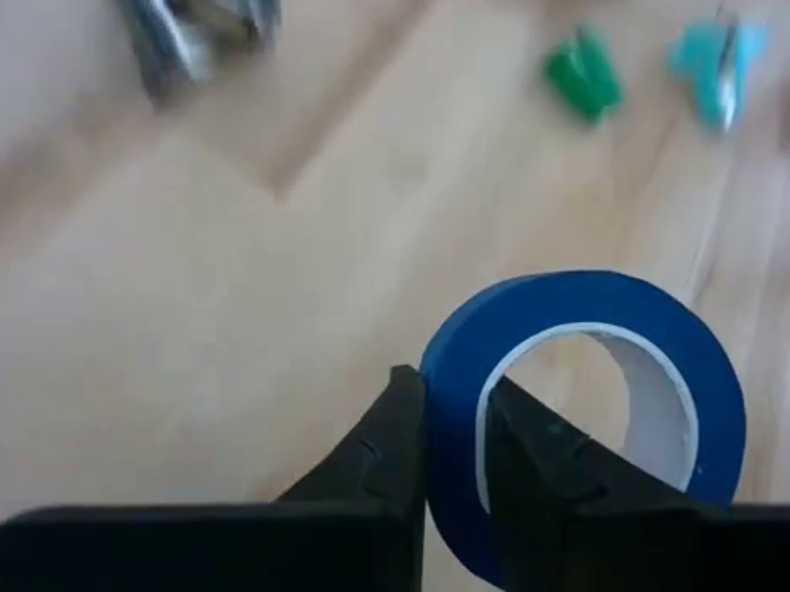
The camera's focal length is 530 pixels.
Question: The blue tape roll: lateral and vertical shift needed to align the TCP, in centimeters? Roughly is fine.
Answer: 5 cm right and 1 cm down.

